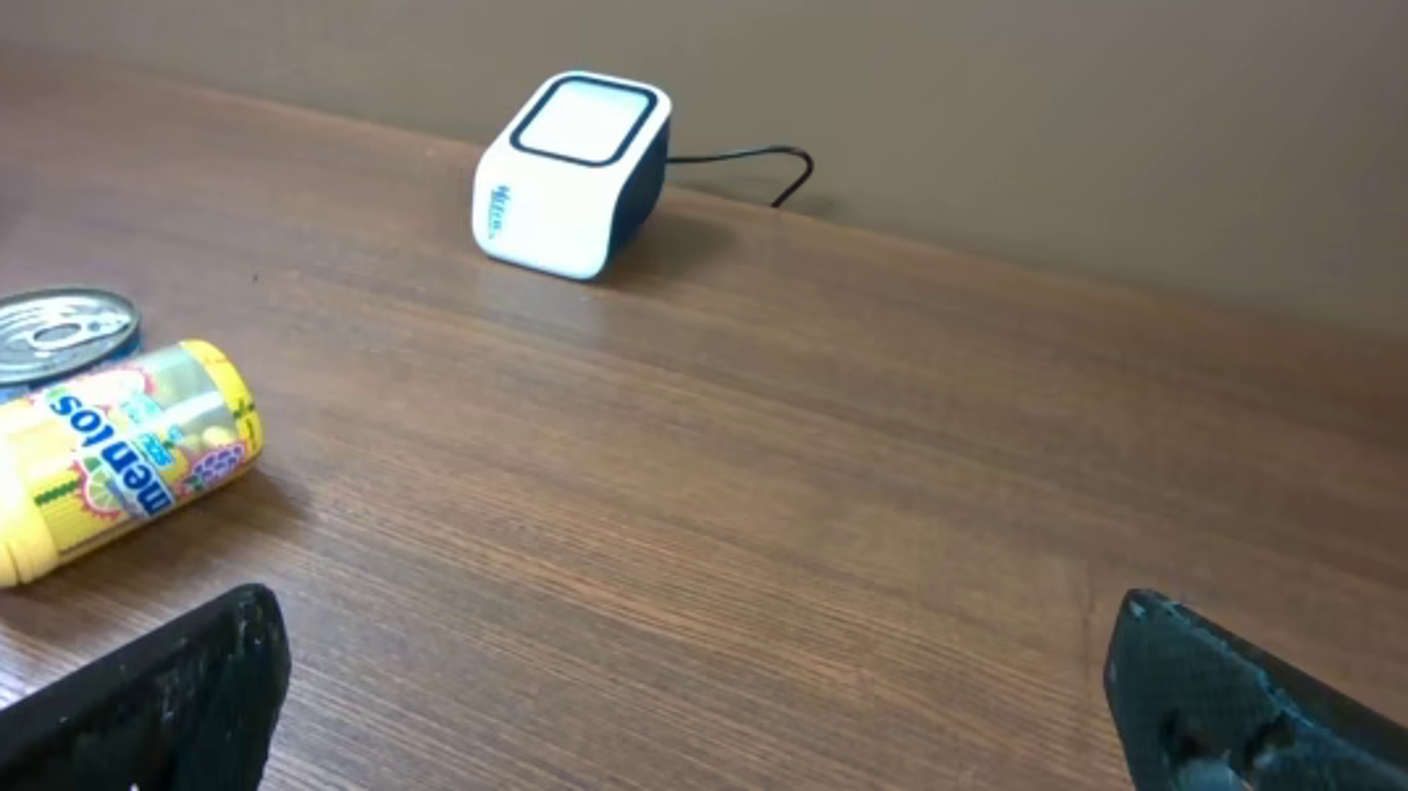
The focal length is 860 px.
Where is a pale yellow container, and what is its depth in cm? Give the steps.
Pixel: (43, 474)
Opposite edges: (56, 385), (127, 529)
Span in pixels = √((127 - 56)² + (529 - 385)²) = 161 px
Actual span ≈ 5.4 cm
Depth = focal length · actual span / span in pixels = 860 · 5.4 / 161 = 28.8 cm
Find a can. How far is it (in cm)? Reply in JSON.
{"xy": [51, 332], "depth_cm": 35.5}
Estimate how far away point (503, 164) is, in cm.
49.6
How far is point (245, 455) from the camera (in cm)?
31.9
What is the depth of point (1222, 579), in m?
0.345
